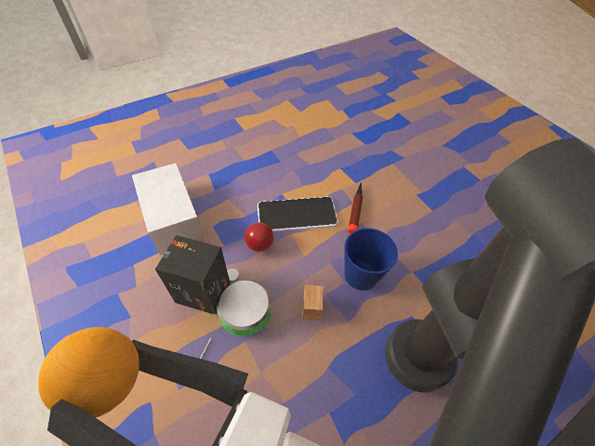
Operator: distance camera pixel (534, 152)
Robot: 24.1 centimeters.
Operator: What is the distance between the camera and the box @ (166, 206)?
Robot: 60.2 centimeters.
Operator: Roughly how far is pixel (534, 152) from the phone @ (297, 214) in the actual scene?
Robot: 47.5 centimeters.
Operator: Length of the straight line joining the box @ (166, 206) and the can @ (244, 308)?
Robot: 22.6 centimeters.
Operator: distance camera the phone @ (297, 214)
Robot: 68.5 centimeters.
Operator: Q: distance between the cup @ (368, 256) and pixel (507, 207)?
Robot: 37.3 centimeters.
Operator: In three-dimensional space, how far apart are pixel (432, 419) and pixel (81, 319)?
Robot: 55.3 centimeters.
